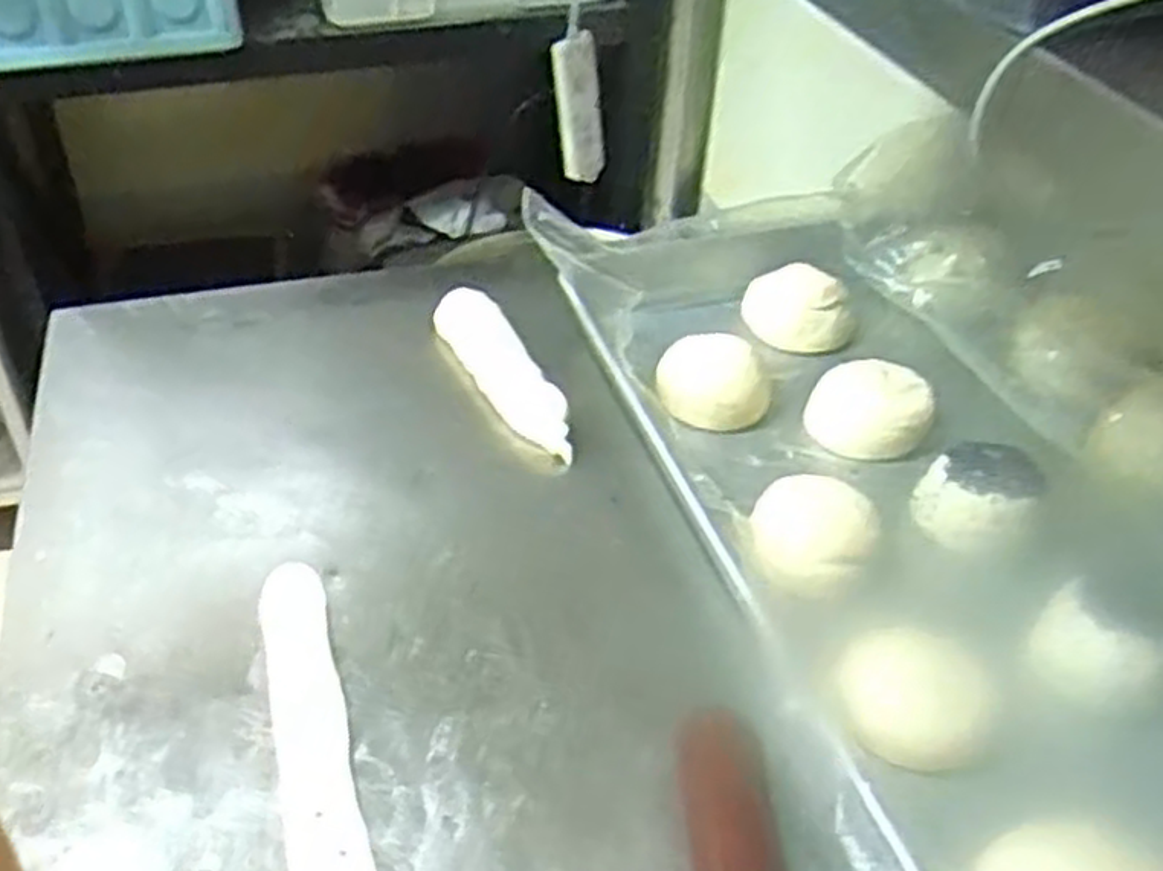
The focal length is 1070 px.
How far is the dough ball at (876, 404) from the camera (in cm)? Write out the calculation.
Edge pixels: (802, 411), (935, 411)
True span ≈ 8.6 cm
Span in the image = 935 - 802 = 133 px
Depth = focal length * true span / span in the image = 1070 * 8.6 / 133 = 69.2 cm
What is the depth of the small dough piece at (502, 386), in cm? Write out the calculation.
Edge pixels: (447, 292), (572, 461)
True span ≈ 15.0 cm
Span in the image = sqrt((572 - 447)^2 + (461 - 292)^2) = 210 px
Depth = focal length * true span / span in the image = 1070 * 15.0 / 210 = 76.4 cm
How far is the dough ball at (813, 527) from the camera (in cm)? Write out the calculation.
Edge pixels: (747, 529), (880, 529)
True span ≈ 7.6 cm
Span in the image = 880 - 747 = 133 px
Depth = focal length * true span / span in the image = 1070 * 7.6 / 133 = 61.1 cm
